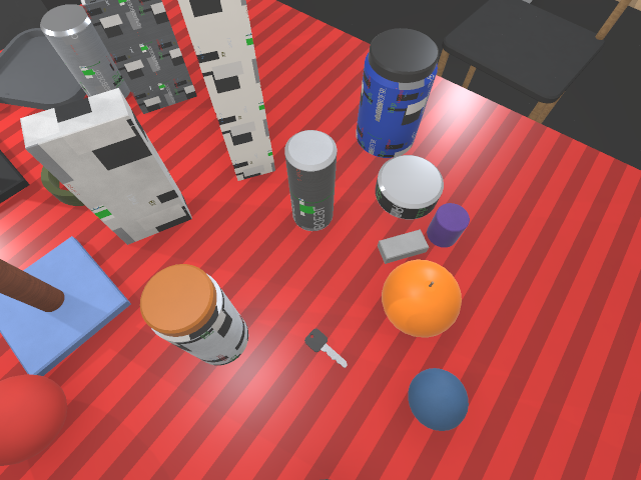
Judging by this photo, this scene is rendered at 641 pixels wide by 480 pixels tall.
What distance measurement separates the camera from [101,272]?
0.438 metres

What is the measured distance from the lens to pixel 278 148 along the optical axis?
0.541 meters

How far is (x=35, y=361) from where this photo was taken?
391mm

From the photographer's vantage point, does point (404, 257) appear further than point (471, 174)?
No

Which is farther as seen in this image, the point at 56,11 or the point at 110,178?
the point at 56,11

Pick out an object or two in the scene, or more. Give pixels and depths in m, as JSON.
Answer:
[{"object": "block", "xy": [403, 246], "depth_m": 0.451}, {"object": "key", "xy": [322, 345], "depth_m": 0.410}, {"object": "box", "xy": [107, 164], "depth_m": 0.356}, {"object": "can", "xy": [82, 49], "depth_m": 0.494}]

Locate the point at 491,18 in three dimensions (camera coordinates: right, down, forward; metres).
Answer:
(0.629, -0.817, 1.356)

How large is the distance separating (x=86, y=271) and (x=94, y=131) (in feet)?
0.634

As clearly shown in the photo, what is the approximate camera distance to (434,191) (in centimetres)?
46.5

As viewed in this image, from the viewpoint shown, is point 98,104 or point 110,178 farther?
point 110,178

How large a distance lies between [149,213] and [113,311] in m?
0.119

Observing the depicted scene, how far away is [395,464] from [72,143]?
0.423 m

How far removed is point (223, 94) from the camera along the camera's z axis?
1.264ft

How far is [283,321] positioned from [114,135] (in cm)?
25.5

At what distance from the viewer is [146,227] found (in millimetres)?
458

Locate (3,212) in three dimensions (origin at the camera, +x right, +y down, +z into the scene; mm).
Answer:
(-423, -37, 491)

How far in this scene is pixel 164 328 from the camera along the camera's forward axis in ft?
0.887

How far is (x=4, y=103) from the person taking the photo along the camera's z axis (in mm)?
581
